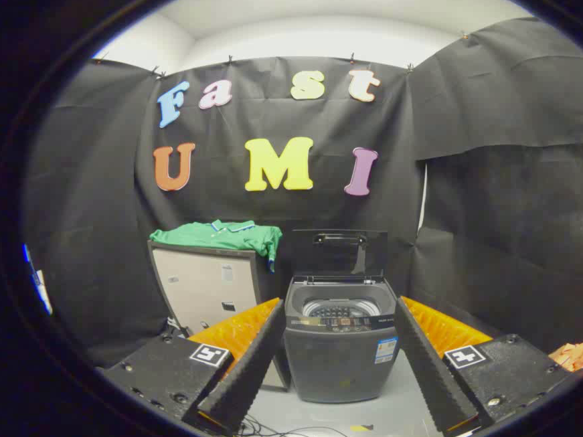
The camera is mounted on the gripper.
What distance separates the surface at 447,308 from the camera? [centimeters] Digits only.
76.8
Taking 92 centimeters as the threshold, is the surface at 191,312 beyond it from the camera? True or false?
False
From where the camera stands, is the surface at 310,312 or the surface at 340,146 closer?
surface at 310,312
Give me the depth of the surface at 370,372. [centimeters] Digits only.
58.0
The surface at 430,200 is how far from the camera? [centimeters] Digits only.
96.4
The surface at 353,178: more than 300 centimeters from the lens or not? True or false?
False
